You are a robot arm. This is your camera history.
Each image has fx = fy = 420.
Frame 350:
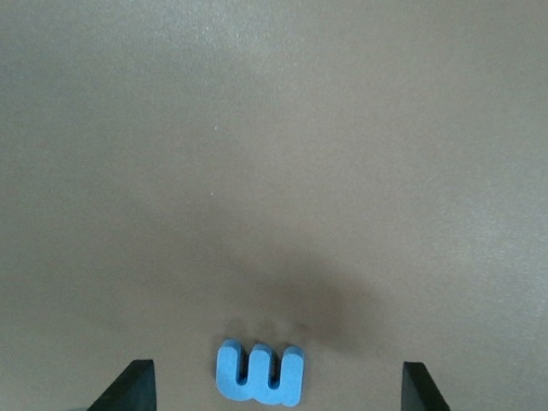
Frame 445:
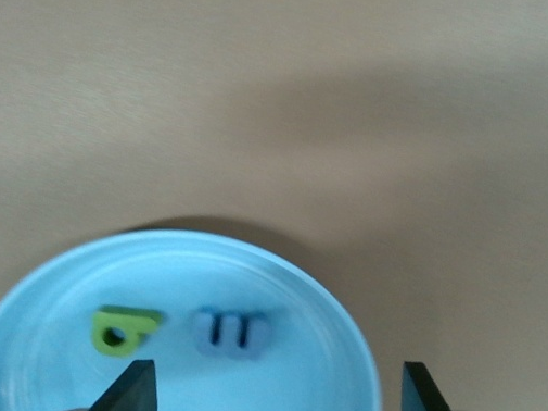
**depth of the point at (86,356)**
9 inches

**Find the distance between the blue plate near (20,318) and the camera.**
8 inches

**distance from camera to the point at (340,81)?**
8 inches

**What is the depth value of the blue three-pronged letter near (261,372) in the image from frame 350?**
7 inches

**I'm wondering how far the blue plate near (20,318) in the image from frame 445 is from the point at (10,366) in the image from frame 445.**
1 inch

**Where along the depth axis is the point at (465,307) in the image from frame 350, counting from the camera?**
7 inches

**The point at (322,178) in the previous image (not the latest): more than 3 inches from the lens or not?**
yes

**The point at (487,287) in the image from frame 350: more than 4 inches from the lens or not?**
yes

